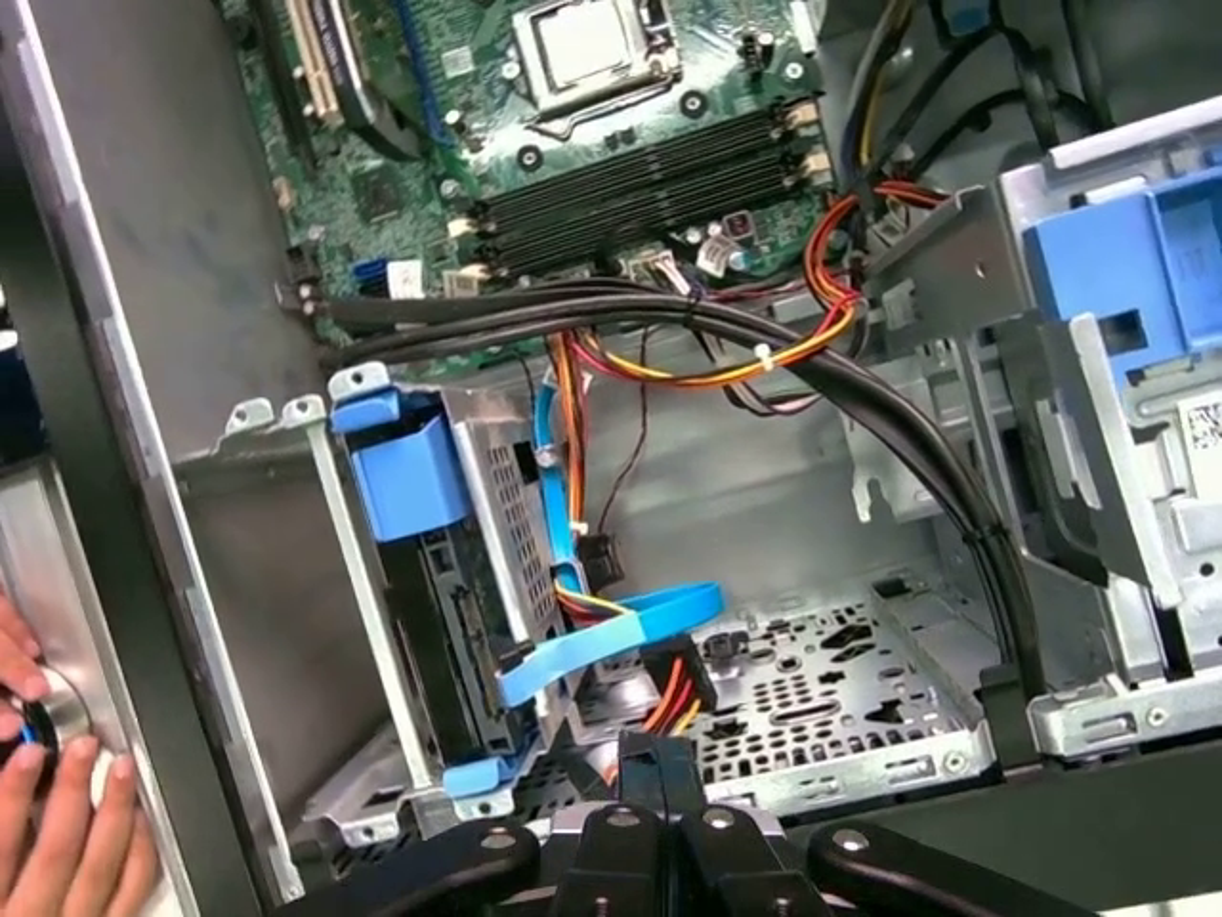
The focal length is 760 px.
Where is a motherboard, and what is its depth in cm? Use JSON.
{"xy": [464, 148], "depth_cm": 33.9}
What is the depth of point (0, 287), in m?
0.199
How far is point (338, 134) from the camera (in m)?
0.346
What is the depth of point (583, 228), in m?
0.331
